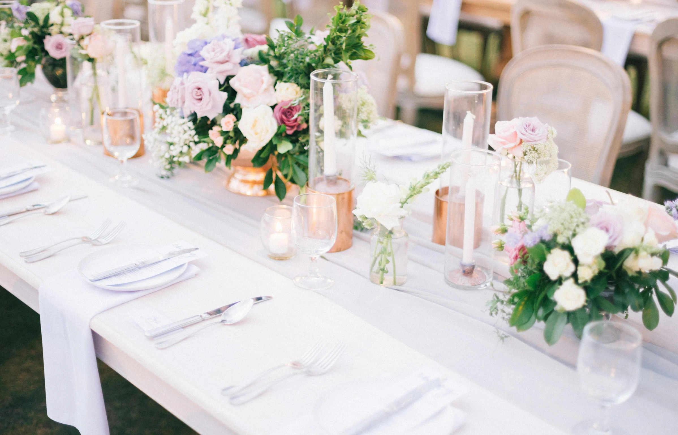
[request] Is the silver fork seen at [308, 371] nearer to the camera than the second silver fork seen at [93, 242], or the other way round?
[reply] The silver fork.
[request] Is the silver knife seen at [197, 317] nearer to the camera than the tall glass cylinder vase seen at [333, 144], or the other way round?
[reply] The silver knife.
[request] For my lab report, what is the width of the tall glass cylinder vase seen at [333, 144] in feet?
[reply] 0.3 ft.
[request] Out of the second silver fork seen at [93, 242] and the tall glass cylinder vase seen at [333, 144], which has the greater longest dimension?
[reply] The tall glass cylinder vase.
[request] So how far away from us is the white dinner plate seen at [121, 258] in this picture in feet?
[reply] 5.8 ft.
